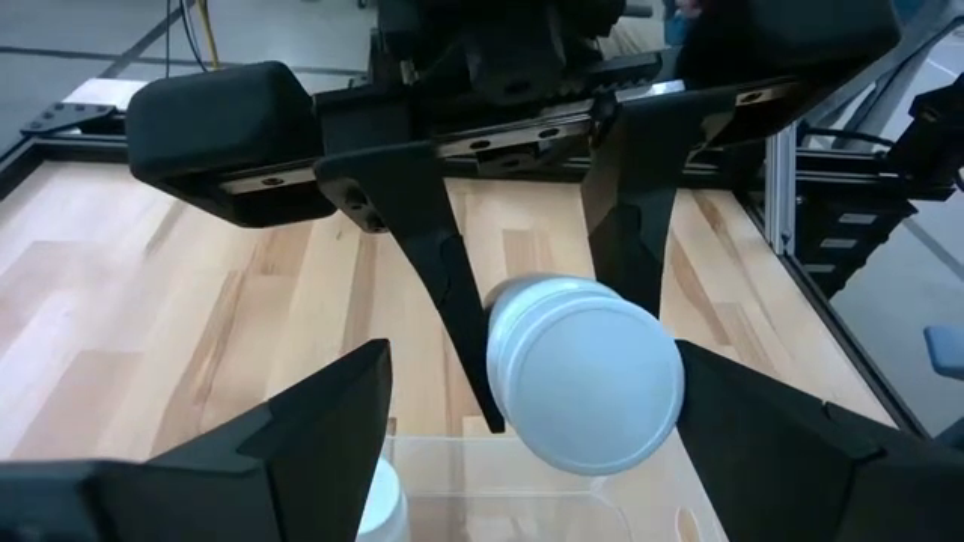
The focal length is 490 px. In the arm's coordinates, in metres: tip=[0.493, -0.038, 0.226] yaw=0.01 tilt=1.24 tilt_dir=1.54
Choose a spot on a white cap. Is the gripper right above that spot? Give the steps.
White cap: at (591, 390)
Spot straight below the gripper: (531, 361)
Gap right in the picture ≈ 0.010 m
Gap up in the picture ≈ -0.011 m
Picture right, in the arm's axes = (cos(yaw), sin(yaw)) = (cos(0.01), sin(0.01)) = (1.000, 0.010)
Picture up, in the arm's axes = (-sin(yaw), cos(yaw)) = (-0.010, 1.000)
Move = gap right × picture right + gap up × picture up = 0.010 × (1.000, 0.010) + (-0.011) × (-0.010, 1.000) = (0.010, -0.011) m
Goal = tip + move = (0.493, -0.038) + (0.010, -0.011) = (0.503, -0.049) m
Distance to move = √(0.010² + (-0.011)²) = 0.015 m
Lined up (within 0.02 m)? 0.015 < 0.02, so yes
